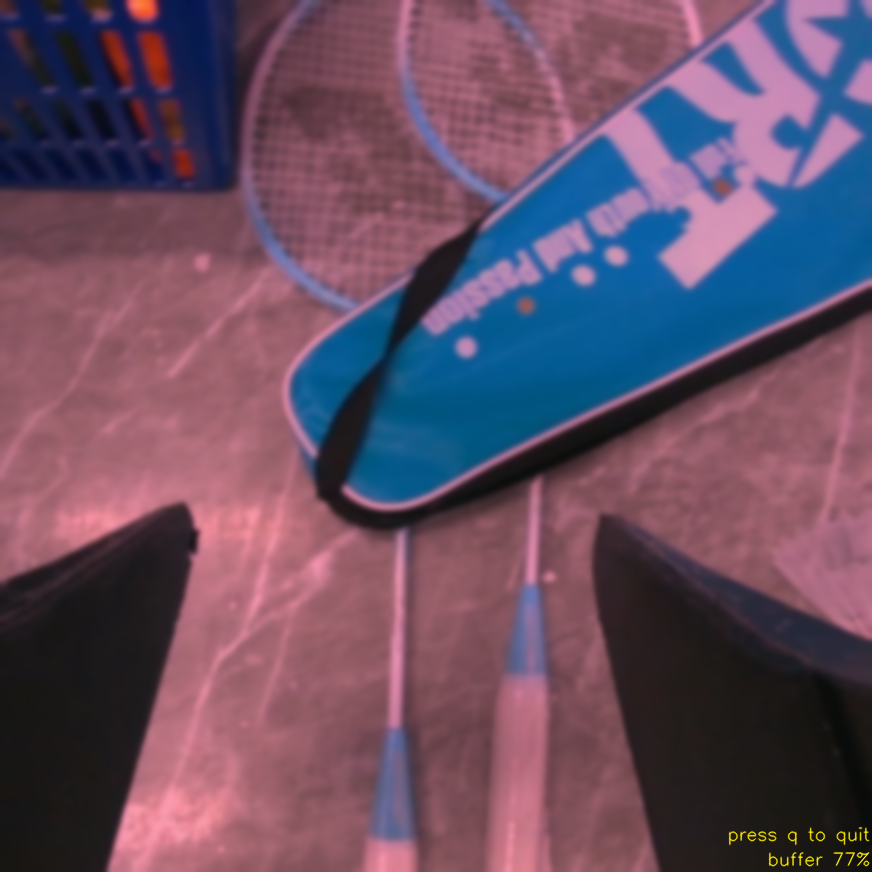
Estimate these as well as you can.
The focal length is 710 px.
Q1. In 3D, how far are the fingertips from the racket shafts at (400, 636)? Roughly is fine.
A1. About 9 inches straight-line.

